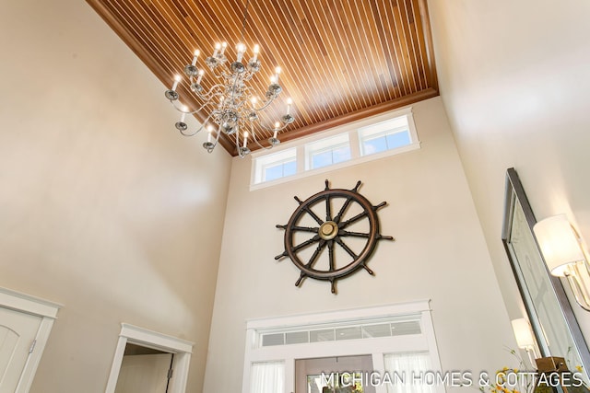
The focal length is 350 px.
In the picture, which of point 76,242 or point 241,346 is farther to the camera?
point 241,346

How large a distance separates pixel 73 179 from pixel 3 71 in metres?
0.94

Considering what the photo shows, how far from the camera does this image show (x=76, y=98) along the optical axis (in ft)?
10.7

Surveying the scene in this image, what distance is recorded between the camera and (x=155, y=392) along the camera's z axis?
380 centimetres

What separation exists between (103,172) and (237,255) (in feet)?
6.86

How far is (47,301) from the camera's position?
2676 mm

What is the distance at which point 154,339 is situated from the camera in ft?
11.7

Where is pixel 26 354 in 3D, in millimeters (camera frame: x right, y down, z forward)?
(-1895, 1118, 2496)

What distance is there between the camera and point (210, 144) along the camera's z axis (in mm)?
3066

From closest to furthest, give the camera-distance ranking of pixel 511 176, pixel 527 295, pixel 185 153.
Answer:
pixel 511 176 → pixel 527 295 → pixel 185 153

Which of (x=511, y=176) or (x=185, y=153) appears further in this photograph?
(x=185, y=153)

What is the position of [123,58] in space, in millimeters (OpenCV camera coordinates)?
(-1895, -1524, 3900)

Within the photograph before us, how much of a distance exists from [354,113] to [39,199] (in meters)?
3.86

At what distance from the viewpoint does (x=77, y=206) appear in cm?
309

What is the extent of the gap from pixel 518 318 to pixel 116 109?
413cm

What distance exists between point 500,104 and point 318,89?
309cm

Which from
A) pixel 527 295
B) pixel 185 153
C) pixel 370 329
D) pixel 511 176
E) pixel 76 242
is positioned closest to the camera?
pixel 511 176

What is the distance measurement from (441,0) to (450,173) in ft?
6.56

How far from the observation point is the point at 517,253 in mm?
2186

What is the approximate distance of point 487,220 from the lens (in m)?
3.17

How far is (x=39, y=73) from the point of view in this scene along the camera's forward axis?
2961 millimetres

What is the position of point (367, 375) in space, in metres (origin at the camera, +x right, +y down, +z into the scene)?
(0.72, 1.80, 3.54)

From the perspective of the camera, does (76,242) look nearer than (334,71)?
Yes
